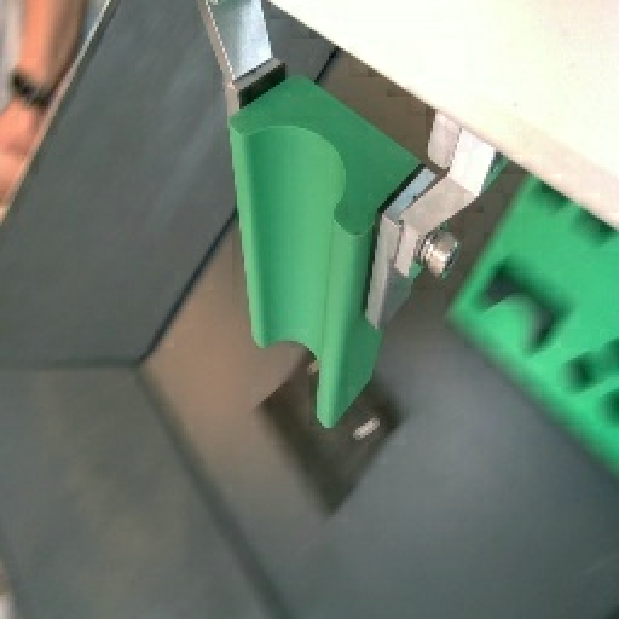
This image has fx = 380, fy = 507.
<question>Can you tell how far point 499,305 is from the camera, in centimeters? A rough figure will do. Leave out the unit.</question>
<answer>33</answer>
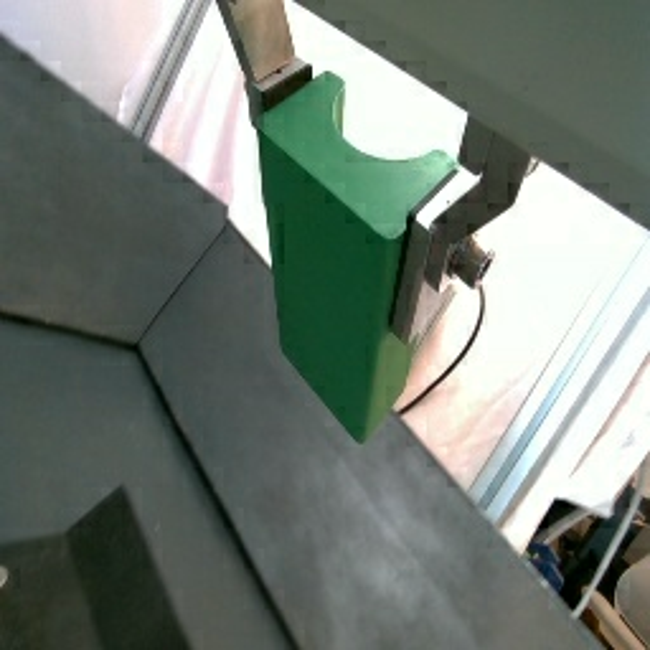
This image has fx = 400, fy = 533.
<question>Can you tell how far point 498,311 is from the camera, in centimeters? A rough figure will do. Leave out the unit.</question>
<answer>51</answer>
